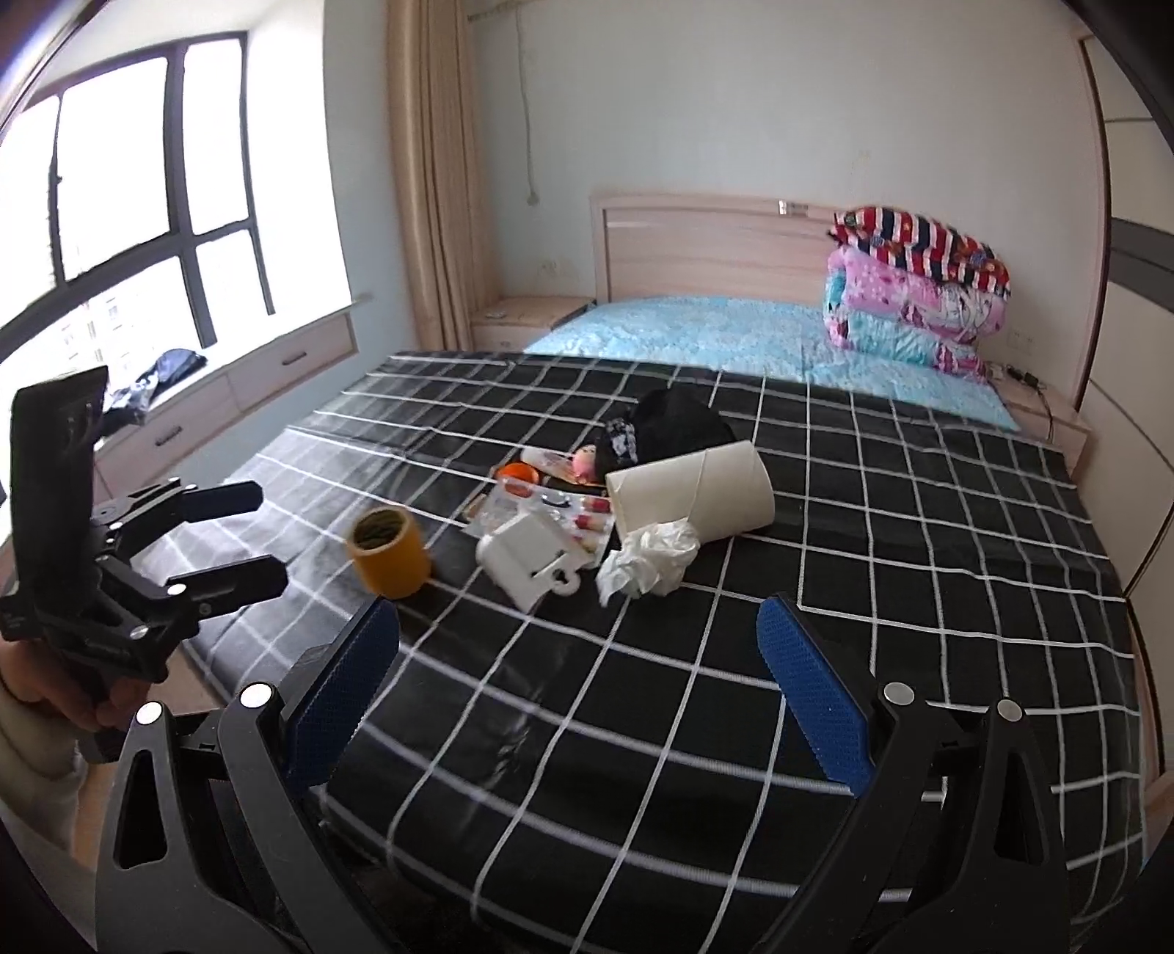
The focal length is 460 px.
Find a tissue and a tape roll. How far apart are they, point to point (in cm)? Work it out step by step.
Tissue: at (650, 558), depth ≈ 22.3 cm
Tape roll: at (387, 551), depth ≈ 23.1 cm
Difference across the image ≈ 14.1 cm
Depth difference = 23.1 - 22.3 = 0.8 cm
Straight-line distance = √(difference across the image² + depth difference²) = √(14.1² + 0.8²) = 14.1 cm
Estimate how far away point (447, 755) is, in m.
0.17
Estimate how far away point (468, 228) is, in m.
1.68
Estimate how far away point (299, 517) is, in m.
0.32
